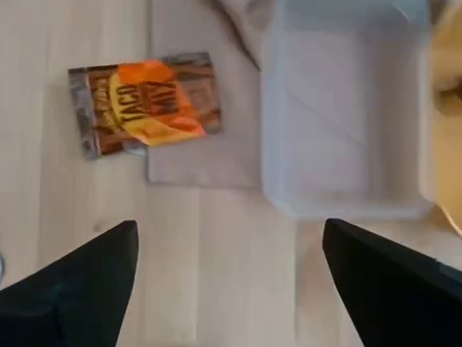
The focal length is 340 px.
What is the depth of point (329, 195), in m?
0.319
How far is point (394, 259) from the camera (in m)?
0.075
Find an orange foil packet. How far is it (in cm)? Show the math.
Position in the image: (146, 99)
Edge pixels: (76, 114), (219, 94)
Span in the image = sqrt((219 - 76)^2 + (114 - 94)^2) = 144 px
Physical span: about 12.7 cm
Distance = focal length * physical span / span in the image = 340 * 12.7 / 144 = 30.0 cm
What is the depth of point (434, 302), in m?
0.063
